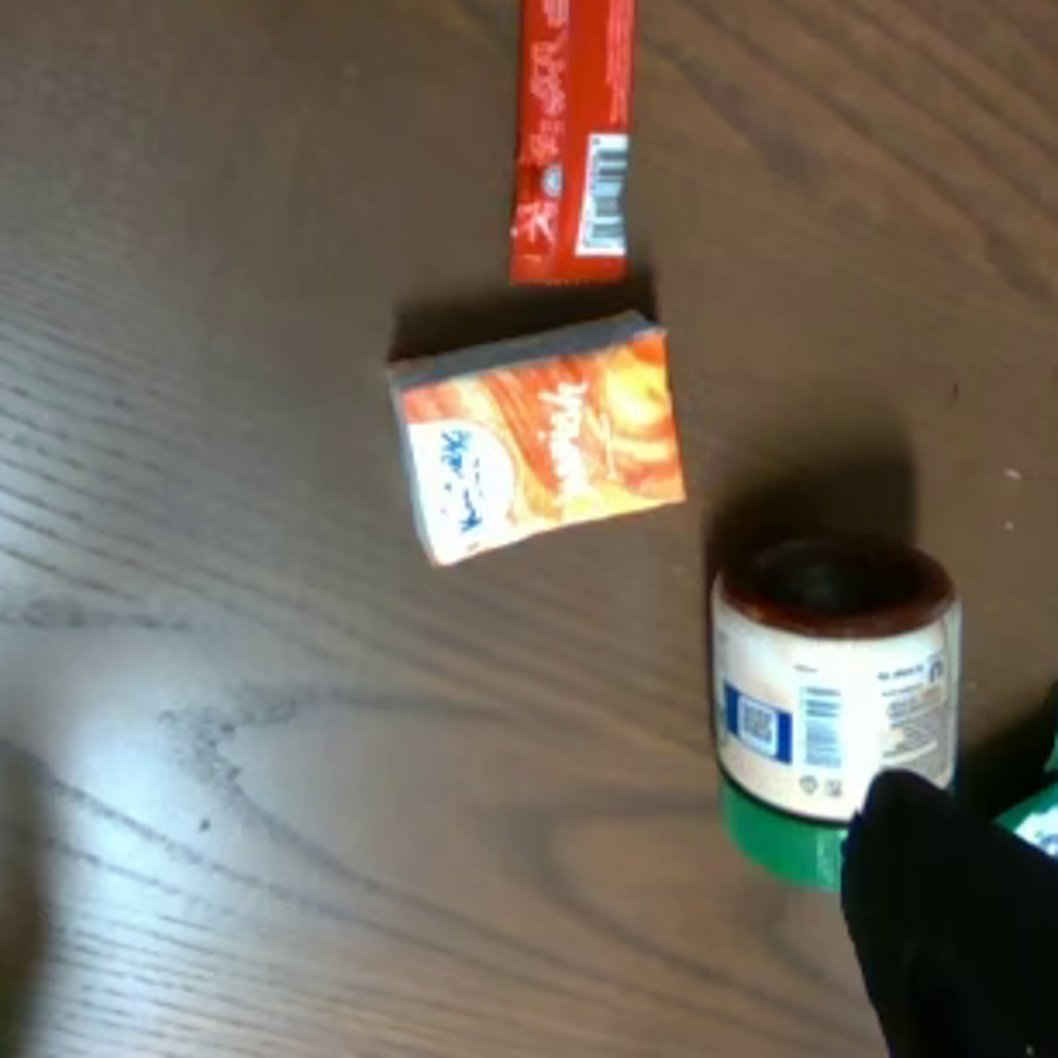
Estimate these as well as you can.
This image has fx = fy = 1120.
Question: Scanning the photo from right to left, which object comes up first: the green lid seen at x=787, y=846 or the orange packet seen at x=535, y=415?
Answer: the green lid

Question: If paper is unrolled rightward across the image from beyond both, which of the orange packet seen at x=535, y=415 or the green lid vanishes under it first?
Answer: the orange packet

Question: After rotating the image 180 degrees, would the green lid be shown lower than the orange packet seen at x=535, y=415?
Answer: no

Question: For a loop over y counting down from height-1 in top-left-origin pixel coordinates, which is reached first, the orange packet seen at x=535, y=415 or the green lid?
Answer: the green lid

